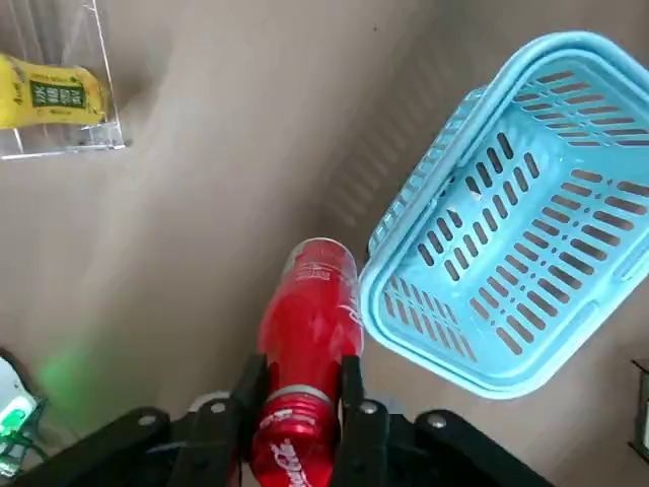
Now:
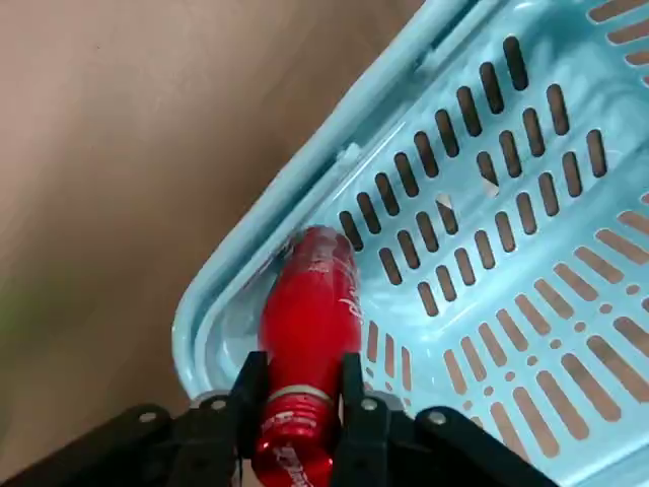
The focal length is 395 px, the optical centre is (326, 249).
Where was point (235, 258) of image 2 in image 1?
[375, 253]
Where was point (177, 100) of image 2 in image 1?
[275, 170]
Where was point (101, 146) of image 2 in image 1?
[224, 203]
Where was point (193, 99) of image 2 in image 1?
[285, 168]
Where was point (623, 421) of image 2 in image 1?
[558, 316]
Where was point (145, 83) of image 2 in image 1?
[254, 162]
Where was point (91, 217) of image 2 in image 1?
[216, 250]
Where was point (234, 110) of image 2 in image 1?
[312, 172]
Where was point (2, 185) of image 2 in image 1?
[154, 237]
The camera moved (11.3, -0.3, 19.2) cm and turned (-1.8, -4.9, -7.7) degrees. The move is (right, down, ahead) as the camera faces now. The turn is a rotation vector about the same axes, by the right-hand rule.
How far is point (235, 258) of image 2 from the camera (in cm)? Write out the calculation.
In image 1: (375, 253)
Lens distortion: small
Without the rotation = (375, 253) rotated by (1.8, 4.9, 7.7) degrees = (409, 250)
Disparity in x = 409 - 235 = 174 px
Pixels from centre = 409 - 326 = 83 px
Depth = (focal length * move right - pixels from centre * move ahead) / disparity = (395 * 11.3 - 83 * 19.2) / 174 = (4463.5 - 1593.6) / 174 = 2869.9 / 174 = 16.5 cm
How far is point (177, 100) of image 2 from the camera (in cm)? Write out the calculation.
In image 1: (275, 170)
Lens distortion: small
Without the rotation = (275, 170) rotated by (1.8, 4.9, 7.7) degrees = (321, 154)
Disparity in x = 321 - 177 = 144 px
Pixels from centre = 321 - 326 = -5 px
Depth = (focal length * move right - pixels from centre * move ahead) / disparity = (395 * 11.3 - (-5) * 19.2) / 144 = (4463.5 - (-96)) / 144 = 4559.5 / 144 = 31.7 cm
